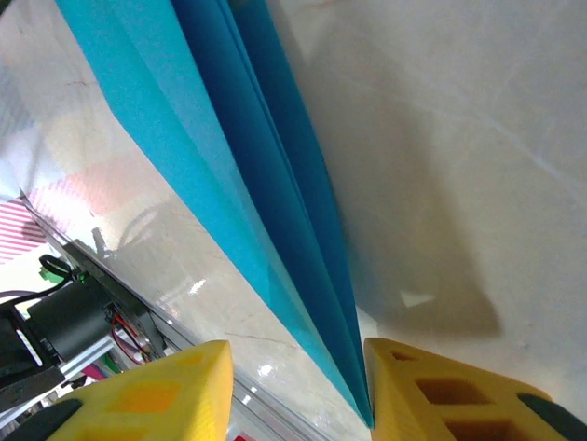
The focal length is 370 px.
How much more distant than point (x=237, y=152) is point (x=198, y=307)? Approx. 11.0 centimeters.
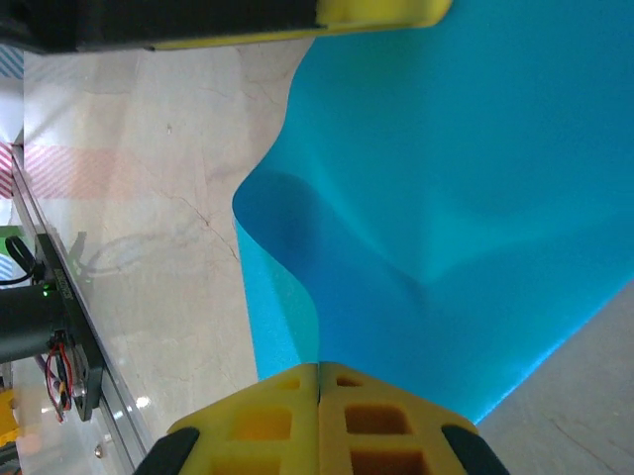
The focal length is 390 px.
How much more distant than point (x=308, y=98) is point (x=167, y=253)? Approx. 8.0 centimeters.
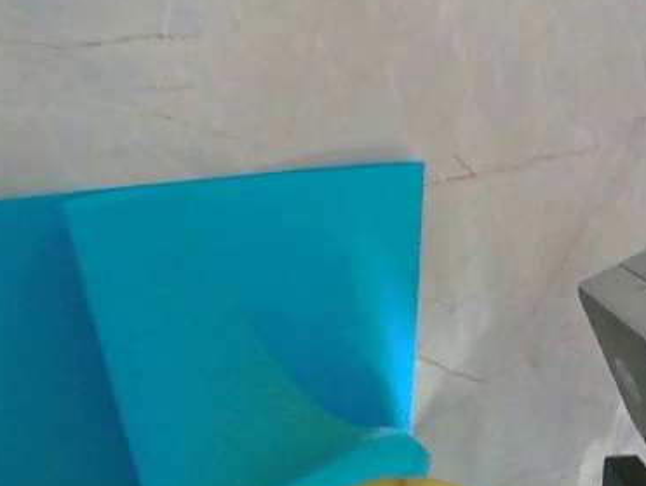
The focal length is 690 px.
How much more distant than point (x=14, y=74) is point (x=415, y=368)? Approx. 5.9 centimeters.
